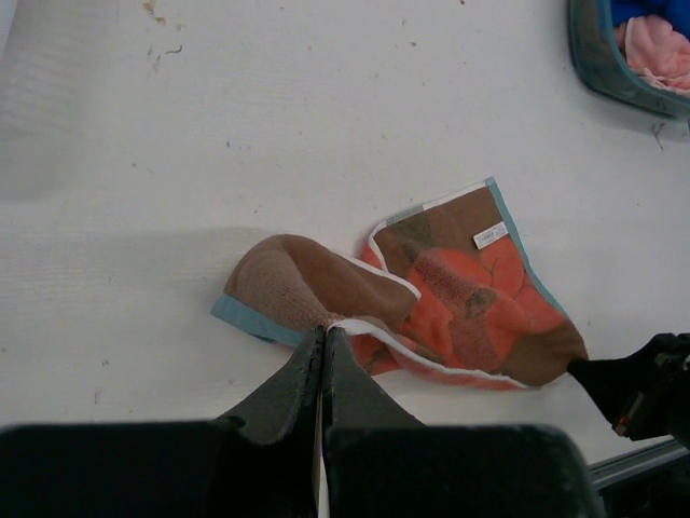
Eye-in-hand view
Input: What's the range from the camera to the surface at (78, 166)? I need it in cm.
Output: It's about 31.5 cm away.
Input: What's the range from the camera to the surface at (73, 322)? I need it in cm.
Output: It's about 30.0 cm away.
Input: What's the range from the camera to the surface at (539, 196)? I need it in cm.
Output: It's about 51.5 cm away.
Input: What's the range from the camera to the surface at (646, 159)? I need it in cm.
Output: It's about 62.2 cm away.
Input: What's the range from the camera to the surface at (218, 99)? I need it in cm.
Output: It's about 36.8 cm away.
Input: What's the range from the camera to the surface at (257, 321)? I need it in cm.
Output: It's about 29.3 cm away.
